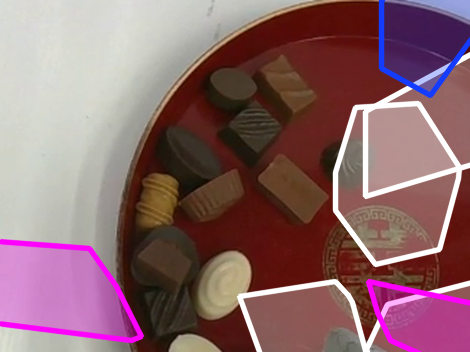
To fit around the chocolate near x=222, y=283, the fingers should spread 29 mm.
